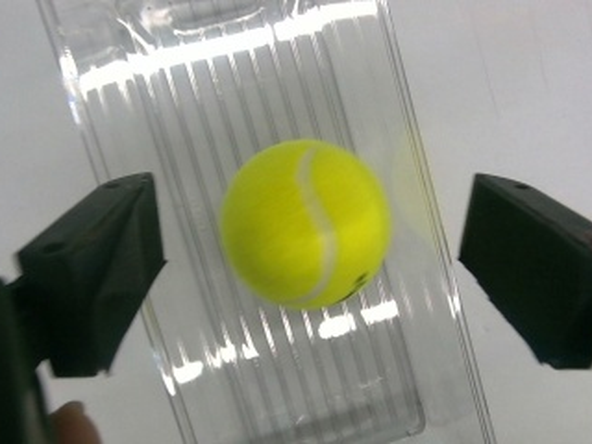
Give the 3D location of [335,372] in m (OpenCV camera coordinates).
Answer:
(0.021, 0.078, 0.207)

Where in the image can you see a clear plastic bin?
[89, 111]

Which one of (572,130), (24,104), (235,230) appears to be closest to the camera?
(235,230)

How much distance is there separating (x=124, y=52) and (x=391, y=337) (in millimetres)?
192

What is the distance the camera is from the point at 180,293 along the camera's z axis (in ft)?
0.647

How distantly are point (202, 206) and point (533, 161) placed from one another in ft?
0.563

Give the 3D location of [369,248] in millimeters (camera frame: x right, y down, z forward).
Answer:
(25, 9, 137)

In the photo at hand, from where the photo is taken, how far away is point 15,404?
48 mm

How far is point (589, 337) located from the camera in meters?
0.072

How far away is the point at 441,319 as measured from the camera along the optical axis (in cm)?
21.1

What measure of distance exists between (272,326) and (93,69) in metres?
0.150

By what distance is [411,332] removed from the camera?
0.689ft

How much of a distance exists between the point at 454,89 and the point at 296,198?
123 millimetres

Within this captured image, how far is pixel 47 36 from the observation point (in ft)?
0.606

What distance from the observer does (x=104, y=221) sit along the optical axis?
0.253ft

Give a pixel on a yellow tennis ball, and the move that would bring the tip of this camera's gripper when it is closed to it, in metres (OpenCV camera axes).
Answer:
(306, 222), offset (-0.001, 0.005, 0.021)

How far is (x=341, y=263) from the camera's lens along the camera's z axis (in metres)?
0.134

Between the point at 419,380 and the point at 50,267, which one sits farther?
the point at 419,380
